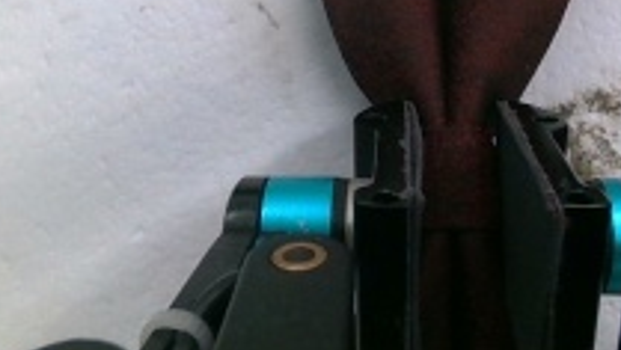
Operator: I'm trying to figure out how much farther back the spot at pixel (16, 48) is than the spot at pixel (390, 262). Any idea?
Robot: about 0.053 m
Operator: Looking at this photo, what's the depth of the spot at pixel (358, 7)?
Robot: about 0.100 m
Operator: Verify: the spot at pixel (509, 105) has smaller depth from the camera than the spot at pixel (245, 60).
Robot: yes
Operator: what depth is the spot at pixel (554, 111) at
Robot: about 0.104 m
Operator: what depth is the spot at pixel (10, 194) at
Robot: about 0.126 m
Operator: What's the distance between the spot at pixel (390, 262) and the spot at pixel (10, 194)?
Robot: about 0.081 m
